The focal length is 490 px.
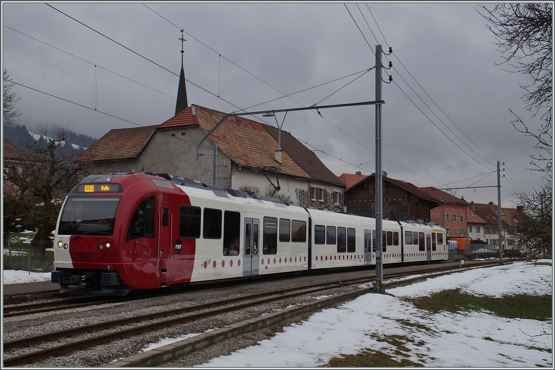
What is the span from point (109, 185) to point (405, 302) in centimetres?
883

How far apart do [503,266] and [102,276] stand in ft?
106

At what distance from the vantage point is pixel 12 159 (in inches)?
968

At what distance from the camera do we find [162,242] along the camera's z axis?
483 inches

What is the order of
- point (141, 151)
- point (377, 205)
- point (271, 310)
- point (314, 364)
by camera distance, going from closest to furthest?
point (314, 364) → point (271, 310) → point (377, 205) → point (141, 151)

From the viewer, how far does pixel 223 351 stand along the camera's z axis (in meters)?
6.91

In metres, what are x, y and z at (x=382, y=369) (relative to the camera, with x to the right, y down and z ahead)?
(1.33, 2.33, 6.23)

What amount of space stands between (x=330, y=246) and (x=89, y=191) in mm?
13131

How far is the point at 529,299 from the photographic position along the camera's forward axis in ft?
60.1

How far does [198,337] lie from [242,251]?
902cm

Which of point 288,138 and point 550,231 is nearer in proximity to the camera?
point 550,231

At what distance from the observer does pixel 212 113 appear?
39.2 meters

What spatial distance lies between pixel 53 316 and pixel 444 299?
1195 cm

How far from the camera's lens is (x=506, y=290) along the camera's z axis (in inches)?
815

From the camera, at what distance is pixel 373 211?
48469 millimetres

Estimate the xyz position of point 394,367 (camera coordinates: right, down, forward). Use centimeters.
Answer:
(166, 259, 701)

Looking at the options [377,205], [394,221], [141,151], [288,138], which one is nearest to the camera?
[377,205]

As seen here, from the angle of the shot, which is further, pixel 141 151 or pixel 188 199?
pixel 141 151

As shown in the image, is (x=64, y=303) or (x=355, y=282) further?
(x=355, y=282)

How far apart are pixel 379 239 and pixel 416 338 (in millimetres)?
5908

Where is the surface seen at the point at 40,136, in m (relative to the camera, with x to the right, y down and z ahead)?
(-12.91, -2.66, 26.89)

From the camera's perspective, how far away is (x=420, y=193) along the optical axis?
5694cm

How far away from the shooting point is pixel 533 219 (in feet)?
43.0
